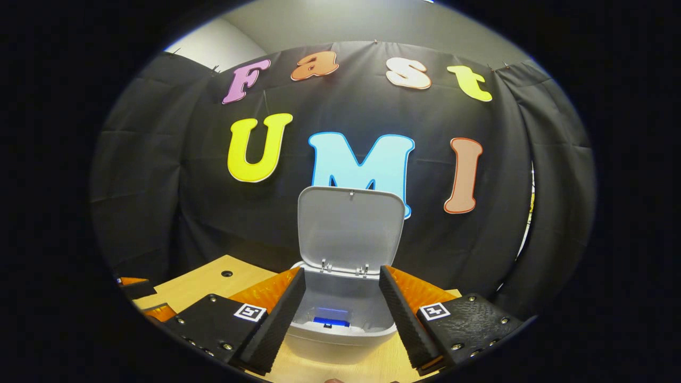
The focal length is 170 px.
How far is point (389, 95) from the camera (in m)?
0.483
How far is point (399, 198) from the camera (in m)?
0.273
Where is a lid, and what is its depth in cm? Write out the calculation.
Pixel: (351, 218)
Edges: (298, 226), (400, 234)
Span in the image = sqrt((400 - 298)^2 + (234 - 226)^2) = 102 px
Real span: about 19.2 cm
Depth = focal length * real span / span in the image = 170 * 19.2 / 102 = 32.0 cm
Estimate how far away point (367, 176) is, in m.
0.503
